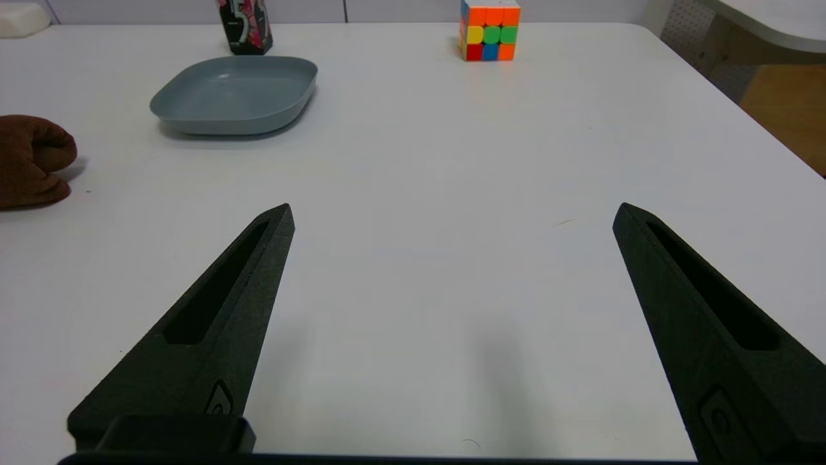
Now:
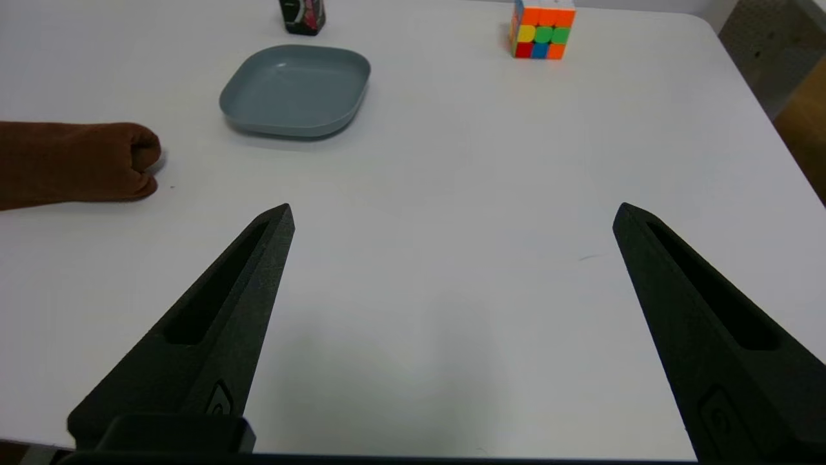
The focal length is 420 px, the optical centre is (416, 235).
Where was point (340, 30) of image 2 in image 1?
[288, 49]
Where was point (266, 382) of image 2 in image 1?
hidden
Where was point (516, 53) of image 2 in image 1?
[467, 56]
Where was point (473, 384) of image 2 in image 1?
[451, 365]
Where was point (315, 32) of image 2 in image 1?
[262, 52]
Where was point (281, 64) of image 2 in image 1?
[223, 75]
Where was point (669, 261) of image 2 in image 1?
on the gripper
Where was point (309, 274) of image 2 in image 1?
hidden
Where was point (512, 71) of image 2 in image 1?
[464, 73]
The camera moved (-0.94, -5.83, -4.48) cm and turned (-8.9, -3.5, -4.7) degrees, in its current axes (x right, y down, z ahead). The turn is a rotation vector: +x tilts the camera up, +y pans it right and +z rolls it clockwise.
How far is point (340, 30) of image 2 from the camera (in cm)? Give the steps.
Same point in image 1: (288, 49)
Lens distortion: small
Corrected for the turn = (288, 49) rotated by (8.9, 3.5, 4.7) degrees = (325, -41)
Disparity in y = -41 - 30 = -71 px
Pixels from centre = -41 - 235 = -276 px
Depth = (focal length * move down - pixels from centre * move ahead) / disparity = (420 * (-5.83) - (-276) * (-4.48)) / (-71) = (-2448.6 - 1236.48) / (-71) = -3685.08 / (-71) = 51.9 cm
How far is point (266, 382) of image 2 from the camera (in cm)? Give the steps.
Same point in image 1: hidden, so can't triangulate
Depth by eye: about 25.4 cm
